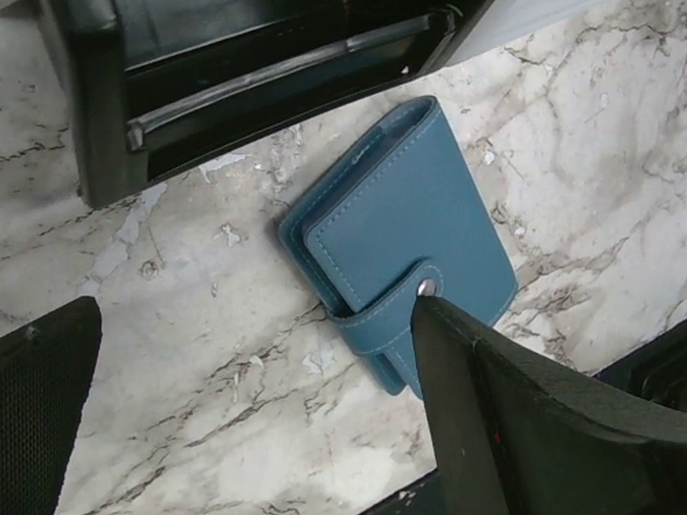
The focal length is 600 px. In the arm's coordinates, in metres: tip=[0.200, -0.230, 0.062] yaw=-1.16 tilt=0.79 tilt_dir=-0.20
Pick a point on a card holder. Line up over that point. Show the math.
Card holder: at (389, 237)
Spot straight below the gripper: (176, 255)
Gap right in the picture ~ 0.074 m
Gap up in the picture ~ 0.002 m
Picture right, in the arm's axes = (cos(yaw), sin(yaw)) = (cos(-1.16), sin(-1.16)) = (0.399, -0.917)
Picture up, in the arm's axes = (-sin(yaw), cos(yaw)) = (0.917, 0.399)
Move = gap right * picture right + gap up * picture up = 0.074 * (0.399, -0.917) + 0.002 * (0.917, 0.399) = (0.031, -0.067) m
Target = tip + move = (0.200, -0.230) + (0.031, -0.067) = (0.231, -0.297) m
Distance to move = sqrt(0.031**2 + (-0.067)**2) = 0.074 m
Lined up before the move (within 0.02 m)? 0.074 >= 0.02, so no
